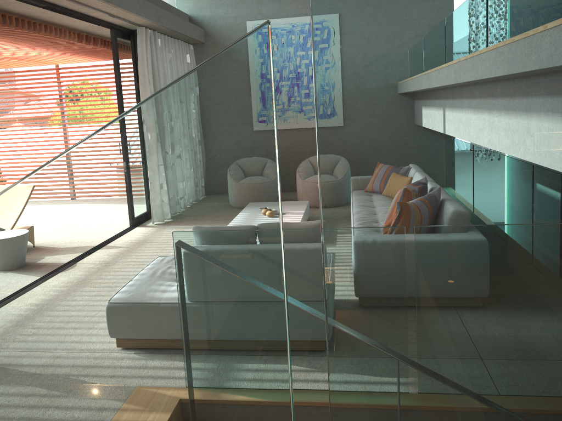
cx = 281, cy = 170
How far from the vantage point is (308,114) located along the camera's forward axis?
9176 millimetres

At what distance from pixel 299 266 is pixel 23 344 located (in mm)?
2218

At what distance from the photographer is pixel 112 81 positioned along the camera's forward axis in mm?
9709

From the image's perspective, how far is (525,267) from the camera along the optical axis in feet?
1.70

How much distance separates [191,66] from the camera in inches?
362

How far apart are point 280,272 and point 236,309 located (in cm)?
7

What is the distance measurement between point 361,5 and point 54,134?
67.1ft

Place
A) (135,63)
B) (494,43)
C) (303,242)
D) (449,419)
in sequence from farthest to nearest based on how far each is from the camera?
(135,63) > (303,242) > (449,419) > (494,43)

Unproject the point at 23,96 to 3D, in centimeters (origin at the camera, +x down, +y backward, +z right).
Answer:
(-151, -1001, -531)

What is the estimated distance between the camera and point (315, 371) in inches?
112

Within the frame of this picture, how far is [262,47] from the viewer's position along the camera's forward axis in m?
0.53

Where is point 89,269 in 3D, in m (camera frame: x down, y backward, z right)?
(0.12, -0.59, -0.23)

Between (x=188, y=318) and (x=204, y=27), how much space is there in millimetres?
9230

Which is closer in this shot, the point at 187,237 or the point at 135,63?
the point at 187,237

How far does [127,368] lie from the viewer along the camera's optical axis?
602 mm

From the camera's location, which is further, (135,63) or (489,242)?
(135,63)

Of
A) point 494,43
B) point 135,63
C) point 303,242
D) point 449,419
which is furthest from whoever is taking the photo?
point 135,63

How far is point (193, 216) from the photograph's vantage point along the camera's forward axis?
562mm

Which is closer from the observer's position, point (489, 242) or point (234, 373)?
point (489, 242)

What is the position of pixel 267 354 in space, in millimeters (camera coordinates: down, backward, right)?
(219, -574, -17)

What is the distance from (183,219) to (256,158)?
0.11 meters

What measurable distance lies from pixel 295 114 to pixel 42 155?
1198cm

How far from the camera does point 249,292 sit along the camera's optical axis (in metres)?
0.57
